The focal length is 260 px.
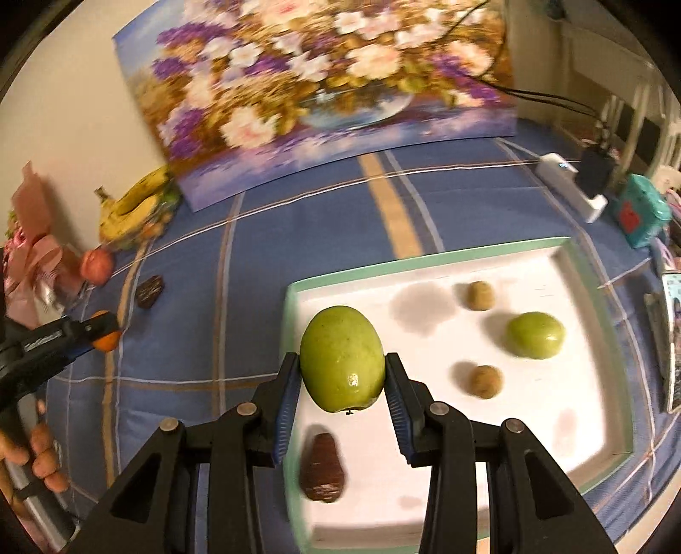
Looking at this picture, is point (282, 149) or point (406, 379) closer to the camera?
point (406, 379)

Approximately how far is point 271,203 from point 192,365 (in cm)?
23.0

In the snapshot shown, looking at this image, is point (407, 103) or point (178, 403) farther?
point (407, 103)

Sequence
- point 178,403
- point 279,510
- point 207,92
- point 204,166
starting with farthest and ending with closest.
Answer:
point 204,166 → point 207,92 → point 178,403 → point 279,510

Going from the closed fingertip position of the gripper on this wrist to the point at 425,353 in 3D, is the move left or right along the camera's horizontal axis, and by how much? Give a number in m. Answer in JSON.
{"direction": "right", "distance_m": 0.068}

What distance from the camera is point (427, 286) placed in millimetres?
226

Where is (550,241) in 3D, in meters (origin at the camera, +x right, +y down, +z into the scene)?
(0.209, -0.050, 0.192)

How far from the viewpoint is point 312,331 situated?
109 millimetres

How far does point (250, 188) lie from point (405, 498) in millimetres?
433

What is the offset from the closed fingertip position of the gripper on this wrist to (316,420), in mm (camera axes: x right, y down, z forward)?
(-19, 66, 61)

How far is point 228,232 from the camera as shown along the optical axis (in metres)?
0.33

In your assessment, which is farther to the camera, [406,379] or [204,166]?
[204,166]

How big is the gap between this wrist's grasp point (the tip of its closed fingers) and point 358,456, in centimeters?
9.7

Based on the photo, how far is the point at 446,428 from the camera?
6.4 centimetres

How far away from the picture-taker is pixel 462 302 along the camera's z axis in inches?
8.34

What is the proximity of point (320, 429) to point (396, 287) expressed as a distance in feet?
0.46

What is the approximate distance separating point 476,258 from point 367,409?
16.1 centimetres

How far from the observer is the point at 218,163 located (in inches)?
13.14

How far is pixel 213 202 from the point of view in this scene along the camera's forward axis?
0.38 m

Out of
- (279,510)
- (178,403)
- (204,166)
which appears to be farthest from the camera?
(204,166)

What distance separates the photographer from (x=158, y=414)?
0.715 feet

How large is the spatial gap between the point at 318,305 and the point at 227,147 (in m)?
0.28

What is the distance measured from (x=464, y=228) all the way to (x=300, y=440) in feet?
0.83

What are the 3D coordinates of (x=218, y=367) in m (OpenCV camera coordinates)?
(-0.121, 0.075, 0.234)

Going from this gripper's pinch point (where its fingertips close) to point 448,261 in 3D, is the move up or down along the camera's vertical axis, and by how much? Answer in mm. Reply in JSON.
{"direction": "up", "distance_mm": 64}

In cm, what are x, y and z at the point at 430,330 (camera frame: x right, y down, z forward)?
(7.6, 3.2, 20.7)

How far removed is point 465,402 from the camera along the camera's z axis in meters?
0.17
